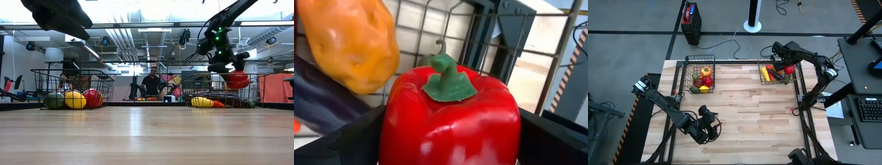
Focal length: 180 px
How far is the purple eggplant near x=306, y=96 from the end of the gripper fingers?
0.105m
